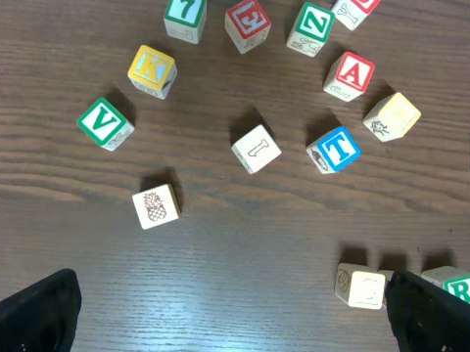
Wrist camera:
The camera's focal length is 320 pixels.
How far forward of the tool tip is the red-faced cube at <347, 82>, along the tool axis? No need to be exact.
21cm.
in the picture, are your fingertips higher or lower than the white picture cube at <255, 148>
Lower.
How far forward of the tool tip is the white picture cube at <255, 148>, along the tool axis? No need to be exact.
18cm.
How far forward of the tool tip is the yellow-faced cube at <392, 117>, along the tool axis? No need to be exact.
20cm.
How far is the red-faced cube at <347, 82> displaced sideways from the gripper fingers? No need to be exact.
Right: 10cm.
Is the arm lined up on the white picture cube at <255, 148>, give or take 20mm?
No.
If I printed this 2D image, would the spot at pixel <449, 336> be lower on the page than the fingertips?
Yes.
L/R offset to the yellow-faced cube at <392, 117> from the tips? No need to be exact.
Right: 14cm.
